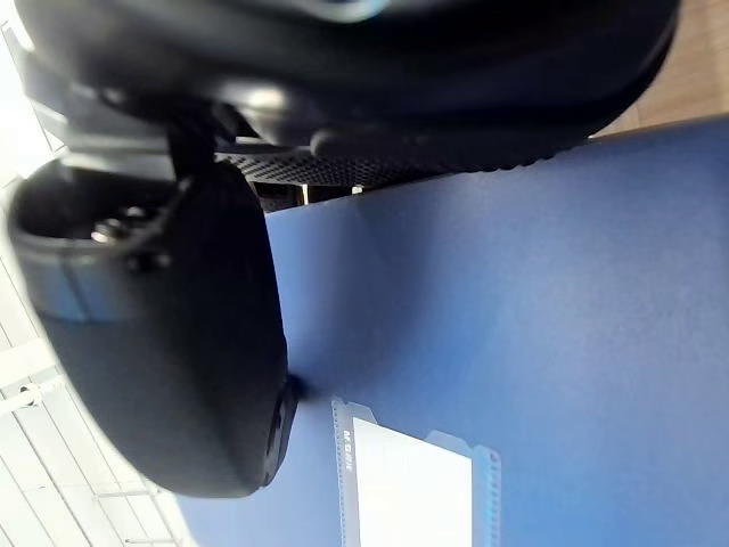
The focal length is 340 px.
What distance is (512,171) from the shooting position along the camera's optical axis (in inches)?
2.75

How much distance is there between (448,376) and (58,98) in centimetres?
9.0

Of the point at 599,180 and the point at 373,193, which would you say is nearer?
the point at 599,180

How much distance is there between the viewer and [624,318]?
67 mm

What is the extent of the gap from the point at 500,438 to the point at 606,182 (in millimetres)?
62

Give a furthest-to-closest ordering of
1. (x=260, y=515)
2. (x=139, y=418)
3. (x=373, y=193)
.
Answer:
(x=260, y=515), (x=373, y=193), (x=139, y=418)

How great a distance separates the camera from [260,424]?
78 millimetres

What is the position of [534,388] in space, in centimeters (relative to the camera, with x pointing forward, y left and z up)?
(7.8, -3.7, -2.5)

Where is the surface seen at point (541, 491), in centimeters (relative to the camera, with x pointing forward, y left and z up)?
(8.3, -4.1, -5.2)

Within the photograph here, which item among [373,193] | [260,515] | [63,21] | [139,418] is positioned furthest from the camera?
[260,515]

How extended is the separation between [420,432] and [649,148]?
82 mm

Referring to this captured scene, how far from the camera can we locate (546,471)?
81 mm

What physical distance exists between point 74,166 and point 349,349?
0.073m

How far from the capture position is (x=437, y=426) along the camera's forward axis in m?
0.092

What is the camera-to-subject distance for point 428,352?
8.9 centimetres

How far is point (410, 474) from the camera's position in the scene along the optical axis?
0.330 ft

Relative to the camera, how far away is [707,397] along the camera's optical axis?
0.207 ft

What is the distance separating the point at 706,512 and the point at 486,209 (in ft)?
0.250

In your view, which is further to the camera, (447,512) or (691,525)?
(447,512)

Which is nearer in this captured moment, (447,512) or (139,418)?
(139,418)

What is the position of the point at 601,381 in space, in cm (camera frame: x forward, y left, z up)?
(7.1, -4.8, -2.2)

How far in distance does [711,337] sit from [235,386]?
0.292 ft

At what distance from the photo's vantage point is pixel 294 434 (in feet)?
0.394
